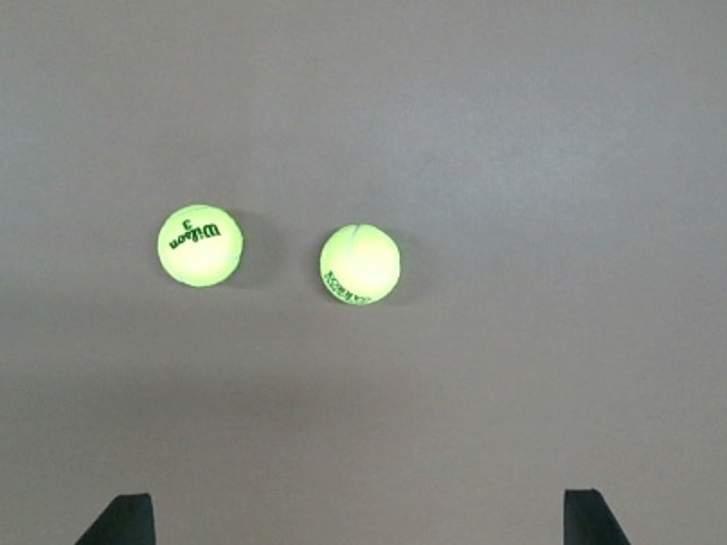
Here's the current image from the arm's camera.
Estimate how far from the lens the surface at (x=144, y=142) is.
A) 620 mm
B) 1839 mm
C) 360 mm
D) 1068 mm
A)
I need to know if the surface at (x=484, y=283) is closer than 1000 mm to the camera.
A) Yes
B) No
A)
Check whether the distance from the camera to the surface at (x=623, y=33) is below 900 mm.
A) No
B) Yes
B)
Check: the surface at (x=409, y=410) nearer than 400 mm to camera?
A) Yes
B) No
B)
